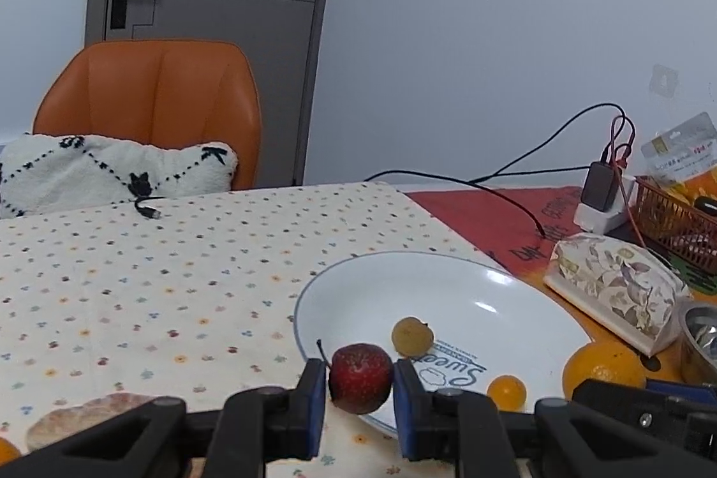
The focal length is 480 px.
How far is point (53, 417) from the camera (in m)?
0.204
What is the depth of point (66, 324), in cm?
29.8
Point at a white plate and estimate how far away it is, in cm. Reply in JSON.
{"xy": [493, 325], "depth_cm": 36.5}
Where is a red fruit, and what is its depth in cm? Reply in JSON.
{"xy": [362, 368], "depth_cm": 14.6}
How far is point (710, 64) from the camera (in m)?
0.619
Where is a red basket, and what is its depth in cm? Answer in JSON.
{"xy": [694, 236], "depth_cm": 60.1}
